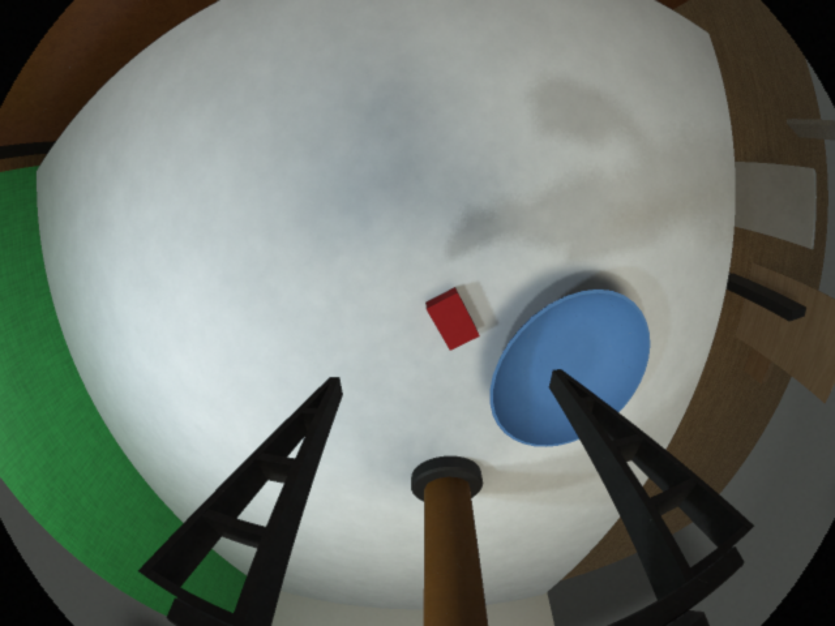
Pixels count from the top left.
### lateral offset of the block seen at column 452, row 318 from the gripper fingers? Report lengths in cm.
1.4 cm right

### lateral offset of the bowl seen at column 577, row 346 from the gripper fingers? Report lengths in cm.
14.3 cm right

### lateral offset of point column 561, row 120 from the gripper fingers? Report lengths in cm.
10.6 cm right

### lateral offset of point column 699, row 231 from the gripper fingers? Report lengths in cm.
30.5 cm right

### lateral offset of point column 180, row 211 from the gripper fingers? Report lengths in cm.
25.2 cm left

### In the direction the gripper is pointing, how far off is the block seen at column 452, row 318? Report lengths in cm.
roughly 12.0 cm

